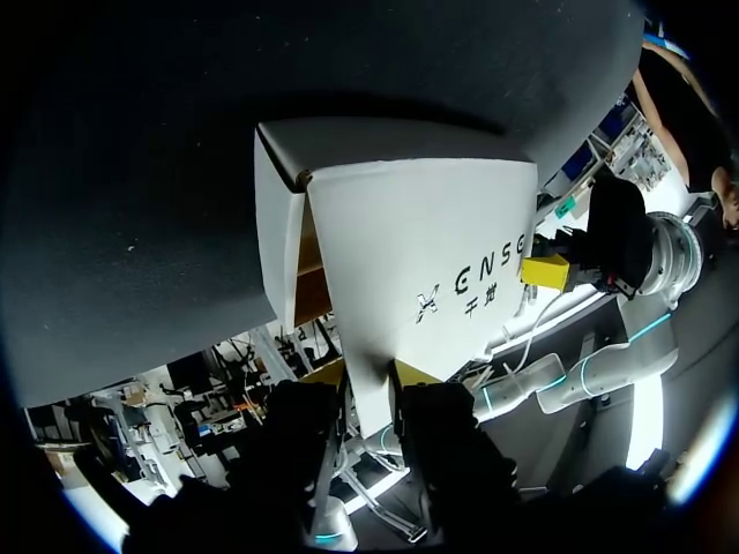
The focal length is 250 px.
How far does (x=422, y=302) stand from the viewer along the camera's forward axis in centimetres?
10.6

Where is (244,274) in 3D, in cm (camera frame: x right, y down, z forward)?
(-8.6, 0.2, 14.9)

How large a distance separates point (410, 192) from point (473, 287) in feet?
0.281

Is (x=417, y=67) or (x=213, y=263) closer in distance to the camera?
(x=417, y=67)

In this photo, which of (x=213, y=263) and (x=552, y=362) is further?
(x=552, y=362)

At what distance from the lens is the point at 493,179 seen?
10.8 cm

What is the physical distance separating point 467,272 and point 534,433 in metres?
4.521

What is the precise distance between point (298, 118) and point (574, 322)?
210.68 inches

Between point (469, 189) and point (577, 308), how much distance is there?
528.8 cm

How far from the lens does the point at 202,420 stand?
2.480 meters

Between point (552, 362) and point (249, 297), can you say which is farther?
point (552, 362)

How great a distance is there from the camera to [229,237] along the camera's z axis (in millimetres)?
112

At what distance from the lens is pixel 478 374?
4930 millimetres

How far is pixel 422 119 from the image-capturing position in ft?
0.376

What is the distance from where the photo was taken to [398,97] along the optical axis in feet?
0.306

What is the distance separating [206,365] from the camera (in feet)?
3.528

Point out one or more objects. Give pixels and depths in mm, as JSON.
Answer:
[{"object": "printed lid", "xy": [416, 266], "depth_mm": 93}]

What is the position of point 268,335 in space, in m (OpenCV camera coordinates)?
(-0.462, 0.288, 0.999)
